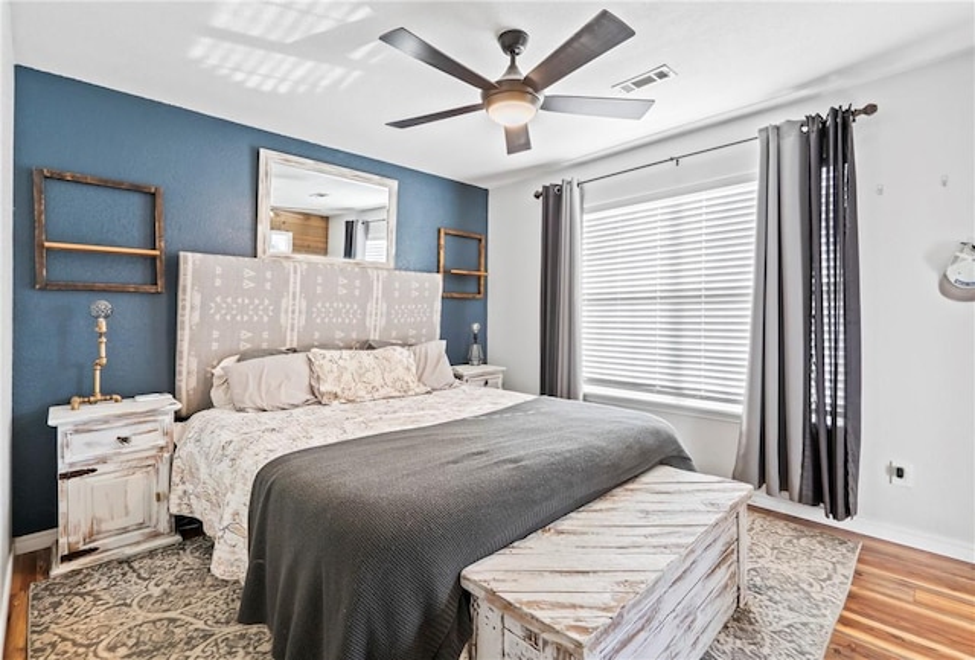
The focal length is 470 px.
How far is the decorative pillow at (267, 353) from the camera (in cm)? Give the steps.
Edge pixels: (237, 359), (296, 349)
Physical span ≈ 39.1 cm
Span in pixels = sqrt((296 - 237)^2 + (359 - 349)^2) = 60 px
Distance = focal length * physical span / span in pixels = 470 * 39.1 / 60 = 306.3 cm
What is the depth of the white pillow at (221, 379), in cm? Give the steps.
Edge pixels: (227, 356), (221, 409)
Physical span ≈ 31.6 cm
Span in pixels = sqrt((227 - 221)^2 + (409 - 356)^2) = 53 px
Distance = focal length * physical span / span in pixels = 470 * 31.6 / 53 = 280.2 cm
